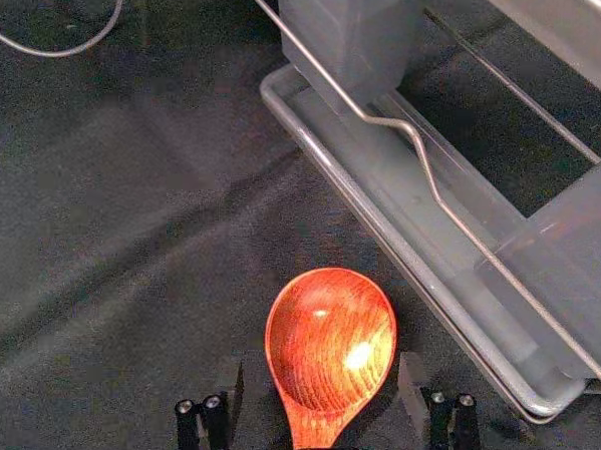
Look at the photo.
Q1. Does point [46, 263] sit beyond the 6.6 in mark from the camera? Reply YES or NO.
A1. YES

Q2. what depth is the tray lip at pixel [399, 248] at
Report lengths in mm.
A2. 209 mm

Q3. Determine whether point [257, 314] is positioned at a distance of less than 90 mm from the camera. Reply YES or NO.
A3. NO

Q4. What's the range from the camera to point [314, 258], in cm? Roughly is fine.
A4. 22 cm

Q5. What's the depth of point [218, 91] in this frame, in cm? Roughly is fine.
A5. 27 cm

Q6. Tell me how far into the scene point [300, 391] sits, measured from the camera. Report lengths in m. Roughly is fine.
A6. 0.18 m

